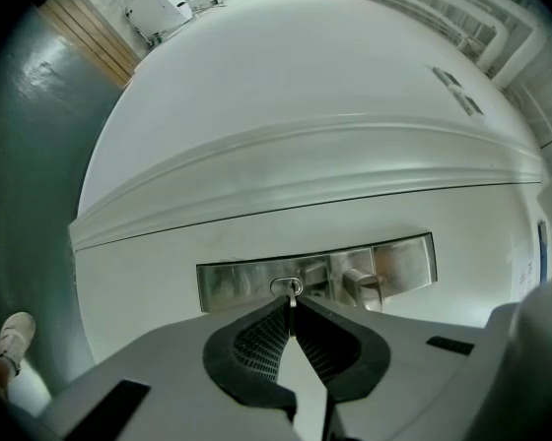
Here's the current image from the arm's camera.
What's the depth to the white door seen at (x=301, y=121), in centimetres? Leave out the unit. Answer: 17.2
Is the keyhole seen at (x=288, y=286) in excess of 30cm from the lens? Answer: nope
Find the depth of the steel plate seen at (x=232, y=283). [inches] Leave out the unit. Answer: 6.8
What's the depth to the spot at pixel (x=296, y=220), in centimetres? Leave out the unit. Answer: 17.4
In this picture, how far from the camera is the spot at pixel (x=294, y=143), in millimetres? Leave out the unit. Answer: 173
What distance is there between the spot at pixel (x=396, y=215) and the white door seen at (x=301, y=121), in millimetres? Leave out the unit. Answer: 171
